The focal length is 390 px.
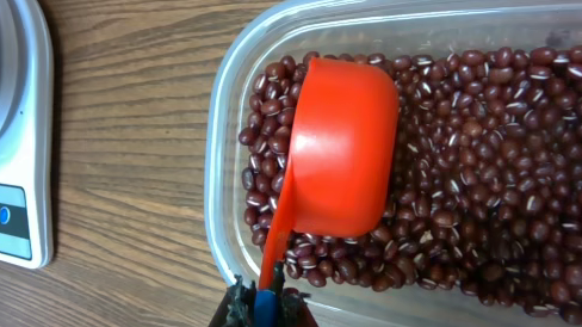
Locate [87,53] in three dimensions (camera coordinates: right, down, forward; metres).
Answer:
(-0.144, -0.078, 0.267)

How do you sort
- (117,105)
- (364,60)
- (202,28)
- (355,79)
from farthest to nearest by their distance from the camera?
(117,105) → (202,28) → (364,60) → (355,79)

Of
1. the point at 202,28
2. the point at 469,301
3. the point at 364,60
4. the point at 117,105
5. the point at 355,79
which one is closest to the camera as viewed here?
the point at 355,79

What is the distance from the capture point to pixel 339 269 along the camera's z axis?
15.8 centimetres

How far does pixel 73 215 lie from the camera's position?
0.904 feet

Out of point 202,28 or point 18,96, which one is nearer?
point 202,28

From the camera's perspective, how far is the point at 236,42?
0.14 metres

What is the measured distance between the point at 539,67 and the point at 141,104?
0.708 ft

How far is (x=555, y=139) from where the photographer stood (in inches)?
5.61

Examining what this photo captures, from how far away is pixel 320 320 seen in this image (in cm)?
20.5

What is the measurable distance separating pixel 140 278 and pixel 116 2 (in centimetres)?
18.6

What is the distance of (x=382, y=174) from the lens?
0.406ft

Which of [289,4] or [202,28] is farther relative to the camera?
[202,28]

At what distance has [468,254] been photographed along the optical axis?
0.500 feet

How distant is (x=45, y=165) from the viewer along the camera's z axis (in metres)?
0.27

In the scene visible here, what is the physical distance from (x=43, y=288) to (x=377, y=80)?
0.30 metres

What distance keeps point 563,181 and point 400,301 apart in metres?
0.09

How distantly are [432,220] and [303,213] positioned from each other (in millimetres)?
63

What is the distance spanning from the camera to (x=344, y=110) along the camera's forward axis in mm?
119

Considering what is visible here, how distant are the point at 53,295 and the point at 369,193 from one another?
278 mm

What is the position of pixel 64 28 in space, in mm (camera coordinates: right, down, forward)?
(-166, -100, 276)

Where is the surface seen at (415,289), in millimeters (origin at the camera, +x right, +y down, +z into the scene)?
(59, 60, 186)

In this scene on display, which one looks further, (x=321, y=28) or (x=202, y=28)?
(x=202, y=28)
